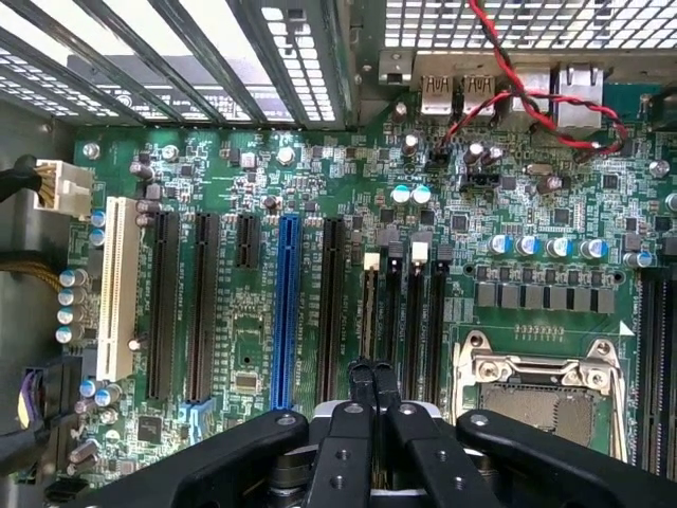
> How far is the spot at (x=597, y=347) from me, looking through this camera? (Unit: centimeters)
Somewhere near 18.4 centimeters.
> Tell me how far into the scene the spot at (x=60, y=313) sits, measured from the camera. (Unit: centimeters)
That's 19.9 centimeters.
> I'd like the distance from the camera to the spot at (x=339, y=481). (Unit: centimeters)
Maybe 7.7 centimeters.
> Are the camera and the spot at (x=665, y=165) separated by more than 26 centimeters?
No.
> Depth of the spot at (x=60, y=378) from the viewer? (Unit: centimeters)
Depth: 19.2 centimeters.
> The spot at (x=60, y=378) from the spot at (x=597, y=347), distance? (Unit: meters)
roughly 0.246 meters
